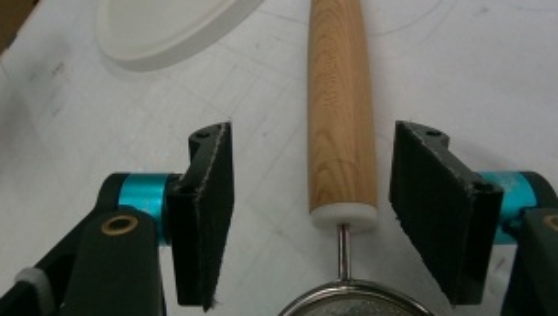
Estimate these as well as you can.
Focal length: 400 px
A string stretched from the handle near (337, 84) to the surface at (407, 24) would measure 4.1 cm.
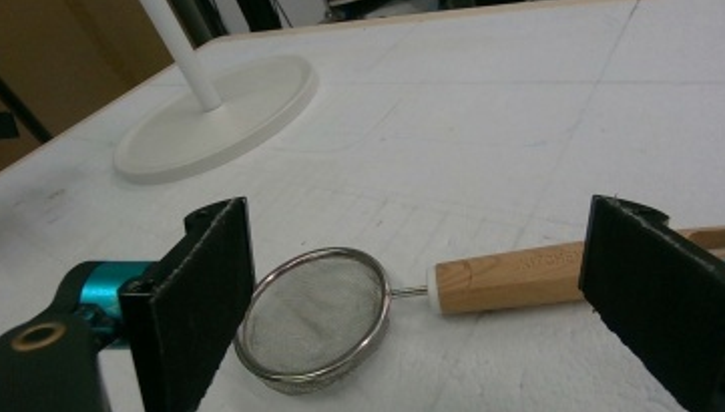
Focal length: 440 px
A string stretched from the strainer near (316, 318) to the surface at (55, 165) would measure 44.2 cm.
